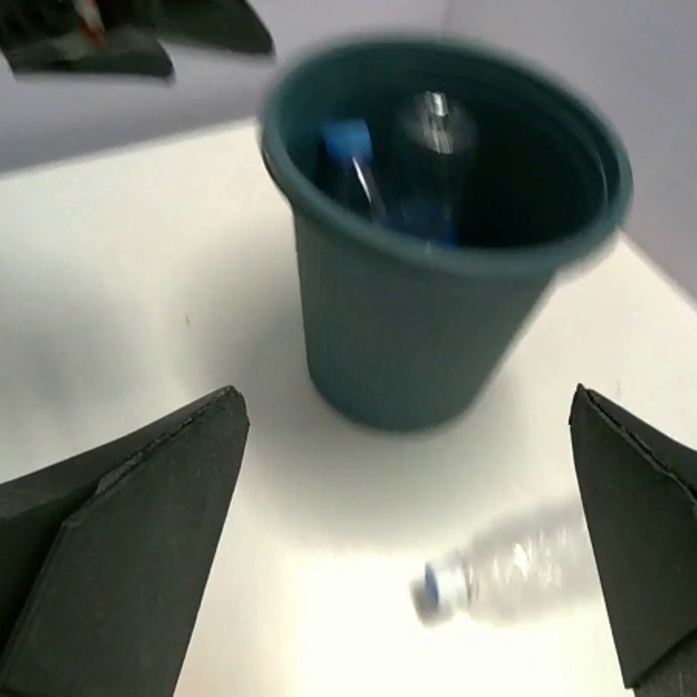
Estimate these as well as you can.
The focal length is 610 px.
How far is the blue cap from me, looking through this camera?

around 17 in

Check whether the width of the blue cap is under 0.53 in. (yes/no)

no

